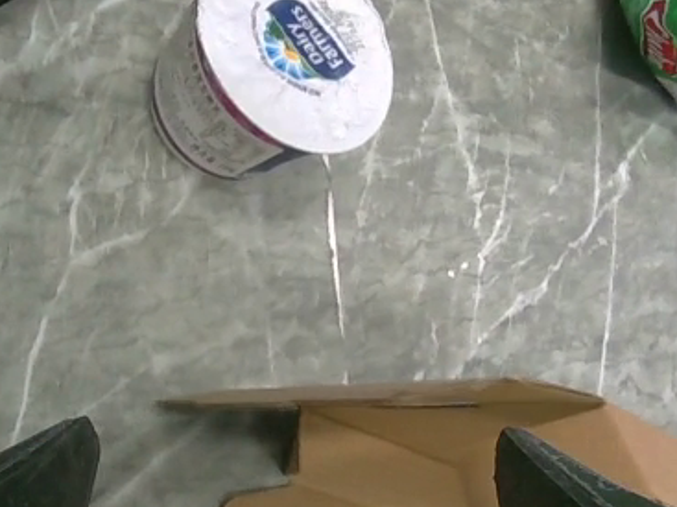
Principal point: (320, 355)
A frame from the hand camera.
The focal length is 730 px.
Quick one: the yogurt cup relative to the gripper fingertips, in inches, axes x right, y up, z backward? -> -0.3, 4.2, -2.8
